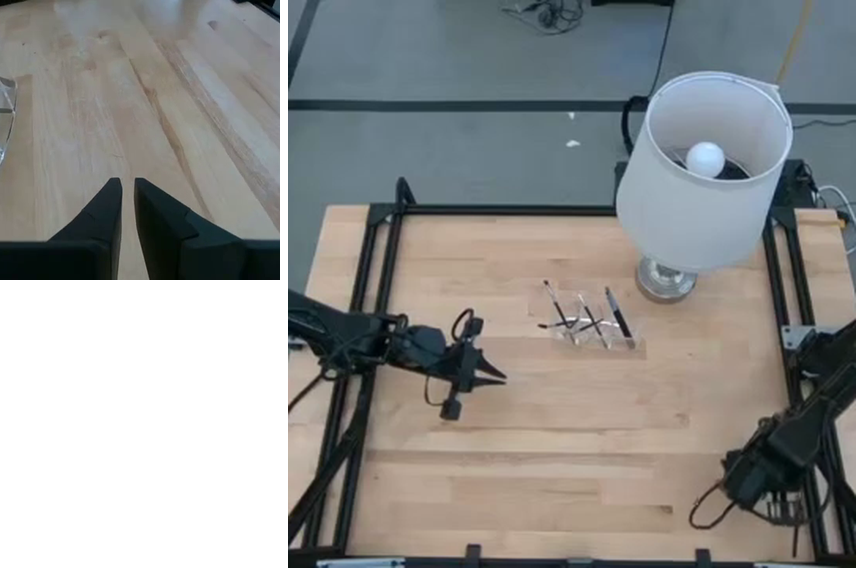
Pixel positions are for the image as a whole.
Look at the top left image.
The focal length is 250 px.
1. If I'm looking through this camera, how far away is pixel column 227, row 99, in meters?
about 0.305 meters
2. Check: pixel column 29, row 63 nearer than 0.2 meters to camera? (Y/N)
N
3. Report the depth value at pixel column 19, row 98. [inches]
about 12.3 inches
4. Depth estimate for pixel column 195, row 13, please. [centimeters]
about 44.7 centimeters
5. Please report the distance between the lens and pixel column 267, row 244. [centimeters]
about 3.8 centimeters
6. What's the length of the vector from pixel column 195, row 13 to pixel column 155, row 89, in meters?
about 0.213 meters
